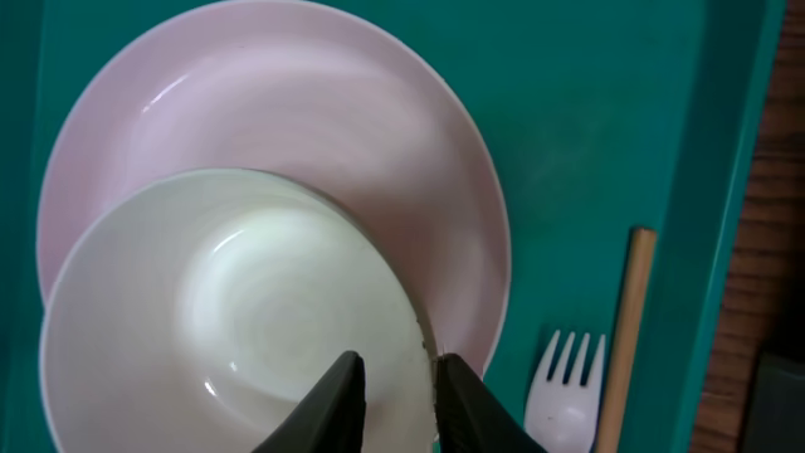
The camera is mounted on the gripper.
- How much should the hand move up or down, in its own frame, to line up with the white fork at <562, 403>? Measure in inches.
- The up/down move of the end effector in its own frame that lines it up with the white fork at <562, 403> is 2 in down.
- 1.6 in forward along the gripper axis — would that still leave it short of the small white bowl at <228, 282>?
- yep
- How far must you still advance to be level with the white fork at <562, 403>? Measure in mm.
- 36 mm from the fingertips.
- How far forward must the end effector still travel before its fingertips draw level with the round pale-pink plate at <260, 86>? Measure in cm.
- Around 10 cm forward.
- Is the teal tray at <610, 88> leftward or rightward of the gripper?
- From what I can see, right.
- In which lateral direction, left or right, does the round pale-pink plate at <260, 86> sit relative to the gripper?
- Left.
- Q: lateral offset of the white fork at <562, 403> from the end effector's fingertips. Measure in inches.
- That's 2 in to the right.
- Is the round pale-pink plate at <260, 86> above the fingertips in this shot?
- Yep.
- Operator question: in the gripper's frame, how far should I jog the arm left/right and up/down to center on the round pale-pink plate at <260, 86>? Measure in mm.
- You'd move 56 mm to the left and 54 mm up.
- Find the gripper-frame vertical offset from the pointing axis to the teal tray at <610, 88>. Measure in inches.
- In the gripper's frame, the vertical correction needed to align with the teal tray at <610, 88> is 2 in up.
